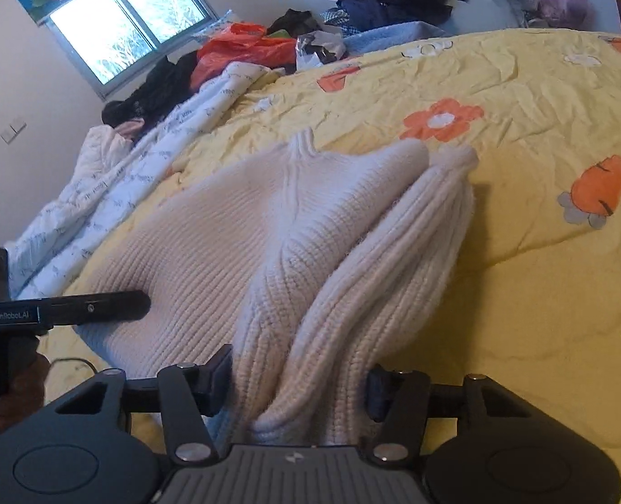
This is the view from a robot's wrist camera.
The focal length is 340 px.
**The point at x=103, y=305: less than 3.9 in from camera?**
No

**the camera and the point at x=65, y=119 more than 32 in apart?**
Yes

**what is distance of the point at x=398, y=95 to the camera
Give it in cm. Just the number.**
43.3

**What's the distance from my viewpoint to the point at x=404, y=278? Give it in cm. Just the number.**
13.5

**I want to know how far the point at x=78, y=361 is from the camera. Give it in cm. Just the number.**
36.1

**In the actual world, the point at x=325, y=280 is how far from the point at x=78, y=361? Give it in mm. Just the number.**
417

